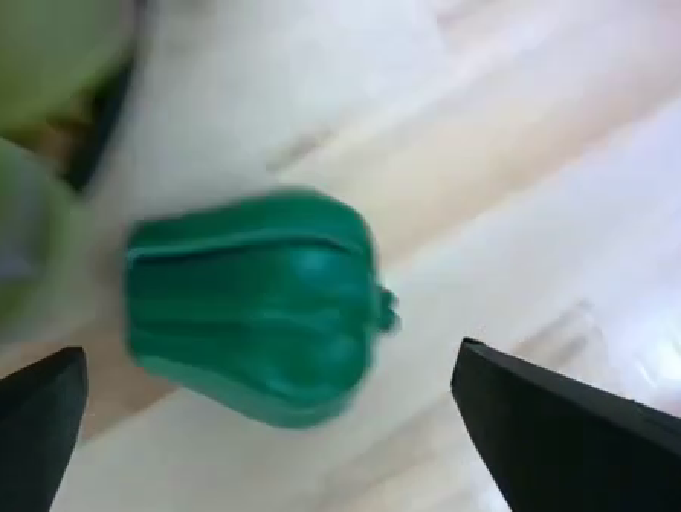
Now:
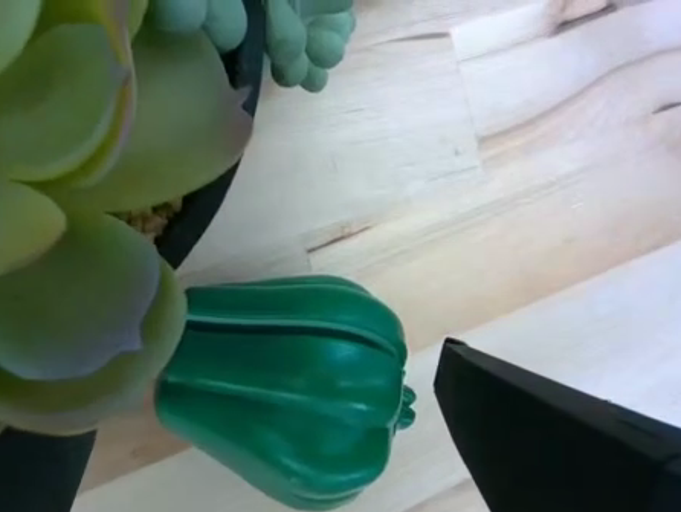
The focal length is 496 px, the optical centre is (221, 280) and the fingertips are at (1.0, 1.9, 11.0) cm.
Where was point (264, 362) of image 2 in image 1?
[227, 284]
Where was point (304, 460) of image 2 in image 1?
[288, 378]
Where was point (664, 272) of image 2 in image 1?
[659, 138]
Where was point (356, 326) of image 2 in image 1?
[319, 230]
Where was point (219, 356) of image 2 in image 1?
[185, 287]
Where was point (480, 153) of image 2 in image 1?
[442, 36]
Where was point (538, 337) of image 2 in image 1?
[528, 225]
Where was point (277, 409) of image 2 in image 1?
[252, 330]
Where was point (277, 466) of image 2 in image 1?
[262, 389]
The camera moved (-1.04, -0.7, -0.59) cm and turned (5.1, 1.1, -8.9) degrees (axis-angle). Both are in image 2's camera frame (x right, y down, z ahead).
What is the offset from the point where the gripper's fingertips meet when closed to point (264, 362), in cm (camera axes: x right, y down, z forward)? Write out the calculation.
Same point in image 1: (227, 284)
Lens distortion: small
With the camera's turn undone = (227, 284) rotated by (-5.1, -1.1, 8.9) degrees = (213, 328)
Shift in x = 213 - 264 = -51 px
Pixels from centre = 213 - 221 = -8 px
Depth = (focal length * move right - pixels from centre * move ahead) / shift = (496 * (-1.04) - (-8) * (-0.59)) / (-51) = (-515.84 - 4.72) / (-51) = -520.56 / (-51) = 10.2 cm
Right of the camera = (x - centre x) * depth / focal length = (264 - 221) * 10.2 / 496 = 0.9 cm
Down from the camera = (y - centre y) * depth / focal length = (362 - 280) * 10.2 / 496 = 1.7 cm
Offset = (right, down, depth) - fingertips = (0.9, 1.7, 10.2) - (1.0, 1.9, 11.0) = (-0.1, -0.2, -0.8) cm
Between the fingers? yes
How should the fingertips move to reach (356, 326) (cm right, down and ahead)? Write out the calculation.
Same point in image 1: (319, 230)
Lens distortion: small
With the camera's turn undone = (319, 230) rotated by (-5.1, -1.1, 8.9) degrees = (312, 289)
Shift in x = 312 - 356 = -44 px
Pixels from centre = 312 - 221 = 91 px
Depth = (focal length * move right - pixels from centre * move ahead) / shift = (496 * (-1.04) - 91 * (-0.59)) / (-44) = (-515.84 - (-53.69)) / (-44) = -462.15 / (-44) = 10.5 cm
Right of the camera = (x - centre x) * depth / focal length = (356 - 221) * 10.5 / 496 = 2.9 cm
Down from the camera = (y - centre y) * depth / focal length = (326 - 280) * 10.5 / 496 = 1.0 cm
Offset = (right, down, depth) - fingertips = (2.9, 1.0, 10.5) - (1.0, 1.9, 11.0) = (1.9, -0.9, -0.5) cm
Between the fingers? maybe
